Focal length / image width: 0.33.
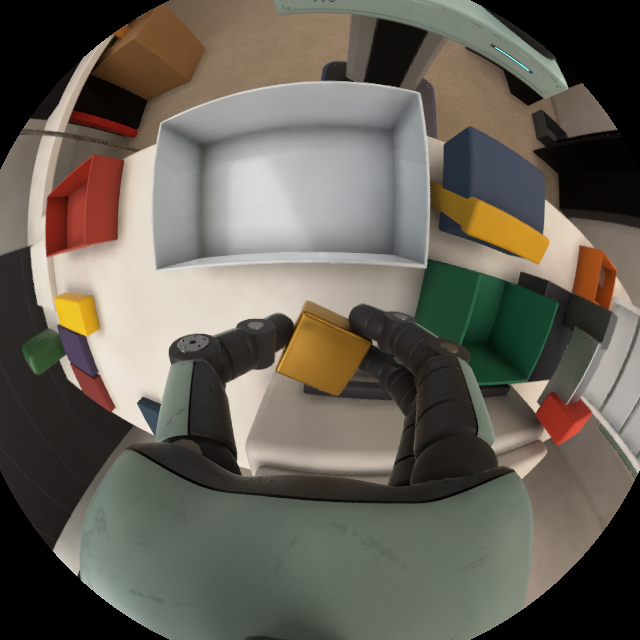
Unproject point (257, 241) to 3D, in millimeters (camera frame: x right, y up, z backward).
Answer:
(-90, 112, -282)

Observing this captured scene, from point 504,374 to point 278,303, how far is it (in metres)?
0.36

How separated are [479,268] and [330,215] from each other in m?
0.26

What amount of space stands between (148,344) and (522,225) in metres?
0.67

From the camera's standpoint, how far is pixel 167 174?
174mm

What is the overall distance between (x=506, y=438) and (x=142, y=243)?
0.71 metres

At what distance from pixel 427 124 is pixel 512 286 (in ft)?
2.52

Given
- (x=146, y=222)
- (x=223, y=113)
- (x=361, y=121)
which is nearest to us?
(x=223, y=113)

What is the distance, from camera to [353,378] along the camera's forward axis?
33.9 centimetres

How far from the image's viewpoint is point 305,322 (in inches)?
5.18

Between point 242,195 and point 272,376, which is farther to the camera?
point 272,376

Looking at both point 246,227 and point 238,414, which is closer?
point 246,227

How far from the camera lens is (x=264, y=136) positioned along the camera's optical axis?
221mm

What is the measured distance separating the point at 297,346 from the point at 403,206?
214mm

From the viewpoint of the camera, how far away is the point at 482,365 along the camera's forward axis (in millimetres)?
245

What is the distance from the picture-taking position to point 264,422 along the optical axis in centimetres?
23.5

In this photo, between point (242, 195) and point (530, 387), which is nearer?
point (242, 195)

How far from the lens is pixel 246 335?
0.366ft

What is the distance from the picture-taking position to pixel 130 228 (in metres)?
0.28

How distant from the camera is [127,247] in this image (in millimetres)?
289

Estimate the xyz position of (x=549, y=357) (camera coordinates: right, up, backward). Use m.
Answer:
(0.420, -0.069, -0.222)

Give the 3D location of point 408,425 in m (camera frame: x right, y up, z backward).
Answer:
(0.043, -0.051, -0.088)

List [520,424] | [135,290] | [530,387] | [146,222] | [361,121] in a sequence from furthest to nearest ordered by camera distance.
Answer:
[530,387], [135,290], [146,222], [520,424], [361,121]
